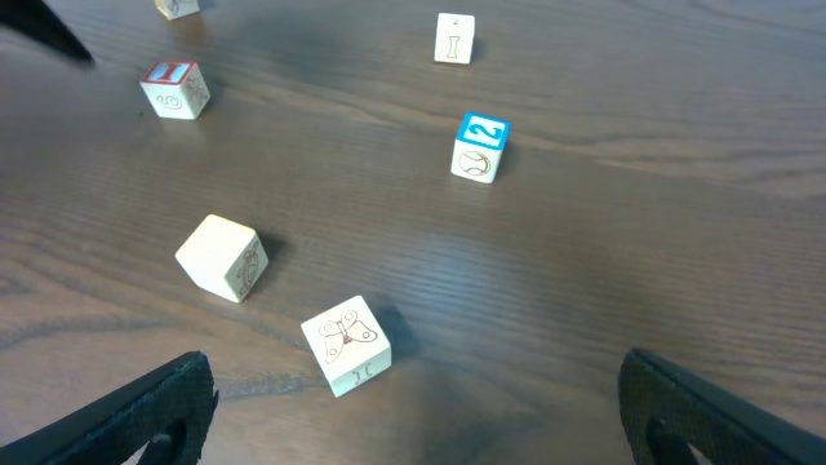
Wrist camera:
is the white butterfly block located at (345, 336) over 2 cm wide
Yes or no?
yes

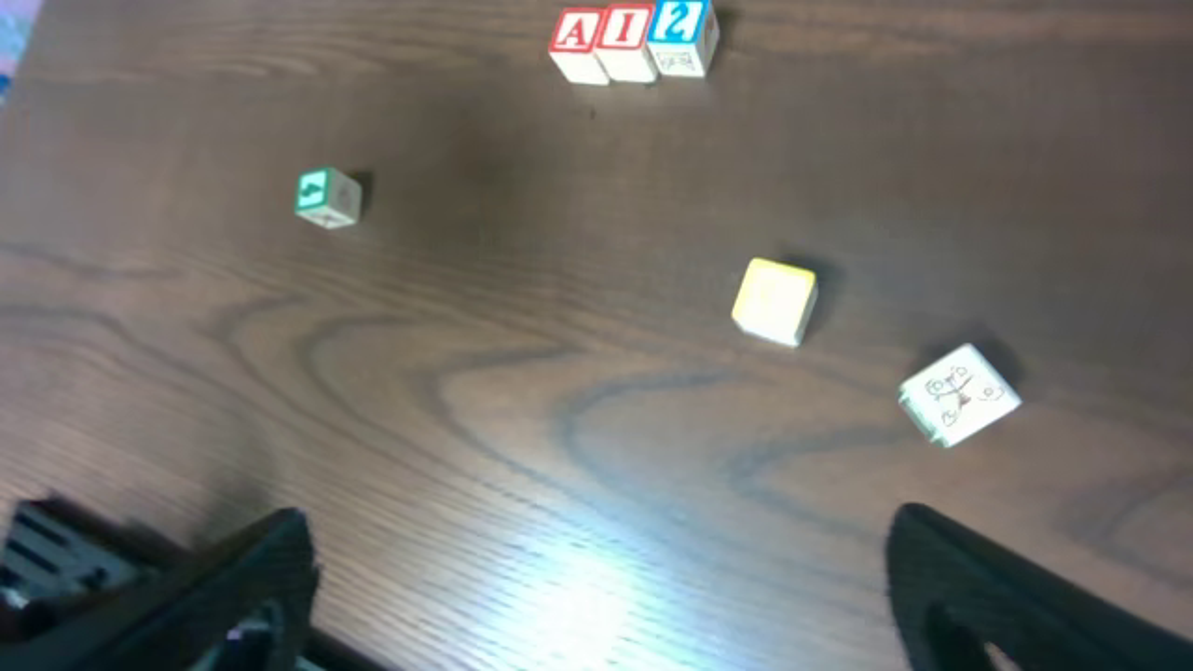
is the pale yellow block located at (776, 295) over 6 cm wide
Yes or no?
no

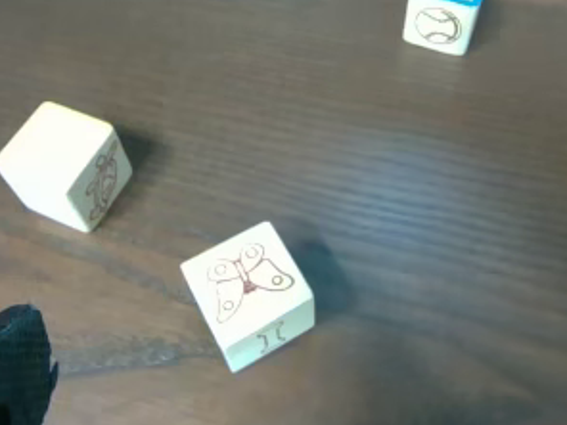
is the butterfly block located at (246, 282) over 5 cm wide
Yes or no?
no

